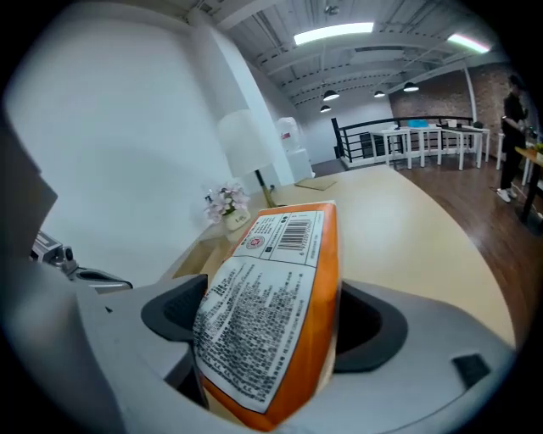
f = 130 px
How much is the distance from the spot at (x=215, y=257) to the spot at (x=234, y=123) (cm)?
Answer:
approx. 35.4 cm
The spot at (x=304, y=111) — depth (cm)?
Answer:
approx. 436.7 cm
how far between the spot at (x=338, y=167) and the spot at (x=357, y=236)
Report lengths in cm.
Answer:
approx. 353.3 cm
